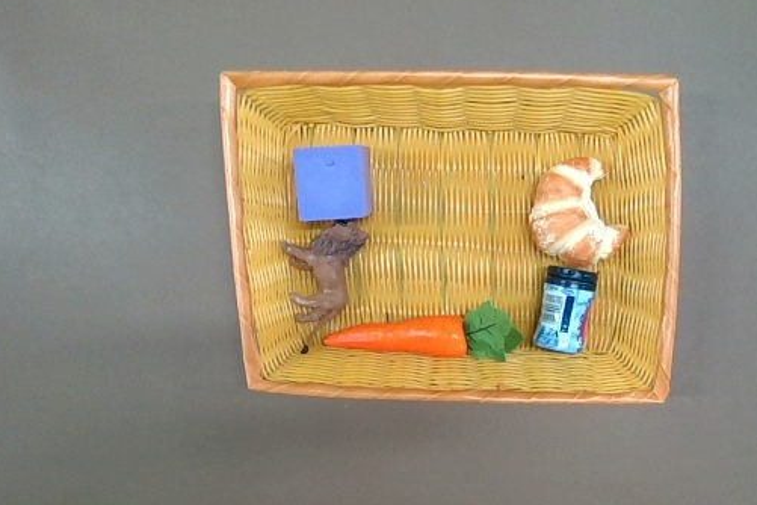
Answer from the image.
the yellow basket located at column 461, row 142, width
Use metres. Number only.
0.394
